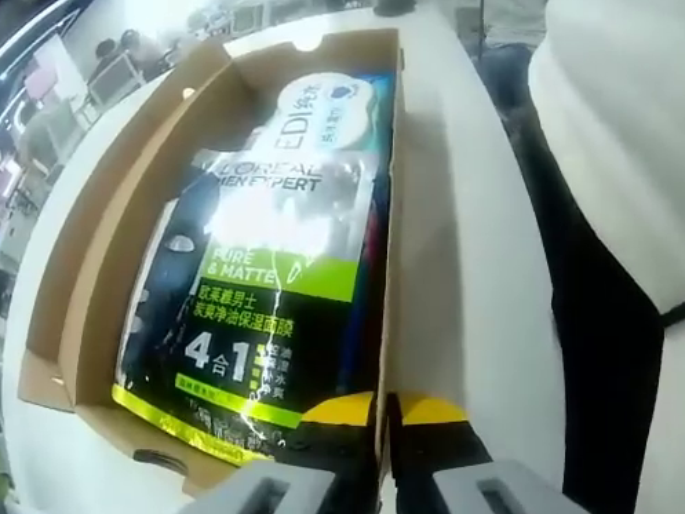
Determine whether the point at column 166, row 390 is positioned at a distance of less than 20 cm from the camera.
Answer: yes
Between the point at column 196, row 390 and the point at column 485, row 149, what's closest to the camera?
Answer: the point at column 196, row 390
Check whether the distance from the camera to the point at column 400, row 434 is below 10 cm.
Answer: yes
